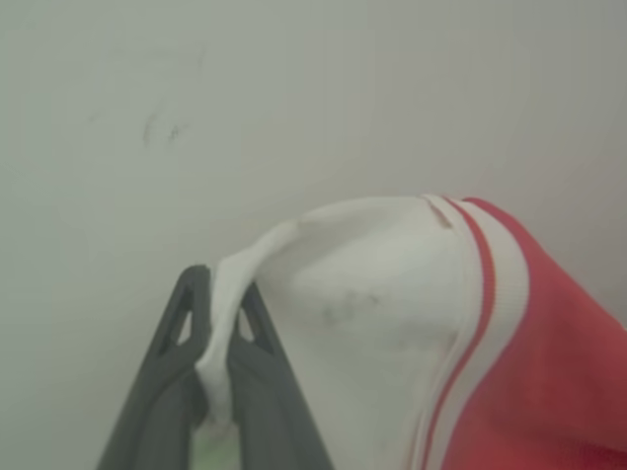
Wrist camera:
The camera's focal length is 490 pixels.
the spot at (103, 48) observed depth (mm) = 197
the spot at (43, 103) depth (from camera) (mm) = 198
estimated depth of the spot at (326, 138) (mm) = 232
